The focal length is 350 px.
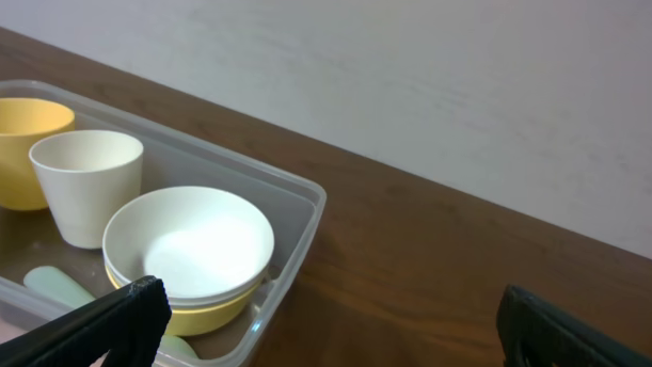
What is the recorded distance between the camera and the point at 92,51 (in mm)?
675

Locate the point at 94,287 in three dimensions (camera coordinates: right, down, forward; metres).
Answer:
(-0.183, 0.082, 0.272)

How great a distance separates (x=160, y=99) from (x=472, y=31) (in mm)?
515

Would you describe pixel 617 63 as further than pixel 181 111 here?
No

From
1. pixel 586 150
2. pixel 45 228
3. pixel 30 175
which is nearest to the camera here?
pixel 30 175

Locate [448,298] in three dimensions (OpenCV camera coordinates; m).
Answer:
(0.131, 0.123, 0.368)

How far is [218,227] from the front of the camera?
0.915 ft

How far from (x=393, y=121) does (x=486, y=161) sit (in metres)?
0.165

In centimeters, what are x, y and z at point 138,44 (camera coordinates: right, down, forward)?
(-34.8, -25.8, 63.8)

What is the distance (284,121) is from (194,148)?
0.328 metres

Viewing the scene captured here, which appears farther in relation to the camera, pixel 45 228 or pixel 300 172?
pixel 300 172

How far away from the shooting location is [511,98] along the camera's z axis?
0.512 m

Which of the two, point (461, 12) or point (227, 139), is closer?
point (461, 12)

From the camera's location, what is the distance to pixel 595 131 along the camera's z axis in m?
0.503

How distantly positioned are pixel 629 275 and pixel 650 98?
25.5cm

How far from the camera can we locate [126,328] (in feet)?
0.260

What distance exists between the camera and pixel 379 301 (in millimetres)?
340

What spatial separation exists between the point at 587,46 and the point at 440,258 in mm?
352

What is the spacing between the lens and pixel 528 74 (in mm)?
492

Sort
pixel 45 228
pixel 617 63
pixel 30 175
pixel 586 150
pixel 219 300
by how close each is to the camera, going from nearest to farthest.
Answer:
1. pixel 219 300
2. pixel 30 175
3. pixel 45 228
4. pixel 617 63
5. pixel 586 150

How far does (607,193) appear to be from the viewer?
535 millimetres

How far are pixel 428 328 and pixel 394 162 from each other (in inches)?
12.95

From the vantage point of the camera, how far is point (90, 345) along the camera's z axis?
2.67 inches
